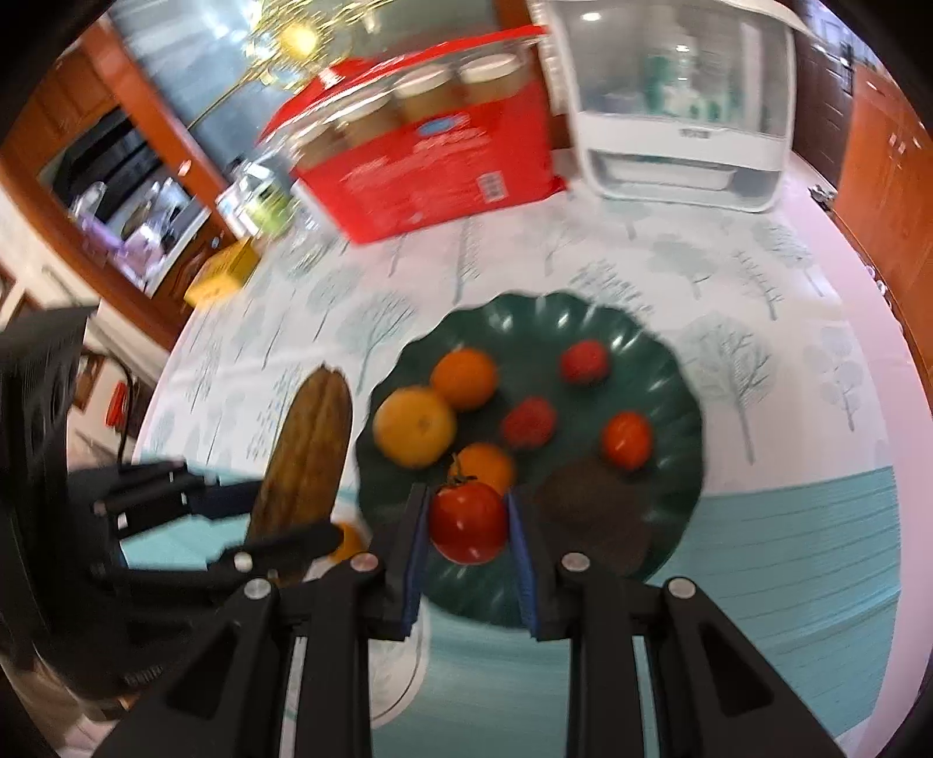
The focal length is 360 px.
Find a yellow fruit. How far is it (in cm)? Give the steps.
Position in the image: (413, 424)
Opposite edges: (385, 455), (442, 398)
Apparent size = √((442 - 385)² + (455 - 398)²) = 81 px
Real size ≈ 5.3 cm
Distance = focal length · real size / apparent size = 360 · 5.3 / 81 = 23.6 cm
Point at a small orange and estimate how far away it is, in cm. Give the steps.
Position in the image: (465, 377)
Opposite edges: (444, 355), (488, 400)
Apparent size = √((488 - 444)² + (400 - 355)²) = 63 px
Real size ≈ 4.5 cm
Distance = focal length · real size / apparent size = 360 · 4.5 / 63 = 25.7 cm
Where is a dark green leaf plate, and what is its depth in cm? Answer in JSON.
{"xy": [526, 333], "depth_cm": 27.4}
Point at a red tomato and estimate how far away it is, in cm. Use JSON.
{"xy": [467, 519], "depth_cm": 10.6}
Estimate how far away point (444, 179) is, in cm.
34.2
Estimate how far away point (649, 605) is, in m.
0.064
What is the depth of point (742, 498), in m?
0.181
